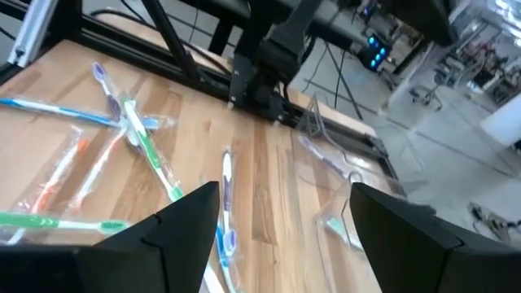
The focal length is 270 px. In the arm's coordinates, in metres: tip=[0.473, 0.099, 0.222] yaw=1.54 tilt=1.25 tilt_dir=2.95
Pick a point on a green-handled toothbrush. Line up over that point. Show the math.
Green-handled toothbrush: pixel (15, 220)
Where the gripper would land: below the image
Offset right in the image ≈ -0.159 m
Offset up in the image ≈ 0.068 m
Image right, in the arm's axes = (cos(yaw), sin(yaw)) = (cos(1.54), sin(1.54)) = (0.031, 1.000)
Image up, in the arm's axes = (-sin(yaw), cos(yaw)) = (-1.000, 0.031)
Move = offset right × image right + offset up × image up = -0.159 × (0.031, 1.000) + 0.068 × (-1.000, 0.031) = (-0.073, -0.157) m
Target = tip + move = (0.473, 0.099) + (-0.073, -0.157) = (0.400, -0.058) m
Length of the move = √((-0.073)² + (-0.157)²) = 0.173 m
Already lined up (within 0.02 m)? 0.173 ≥ 0.02, so no
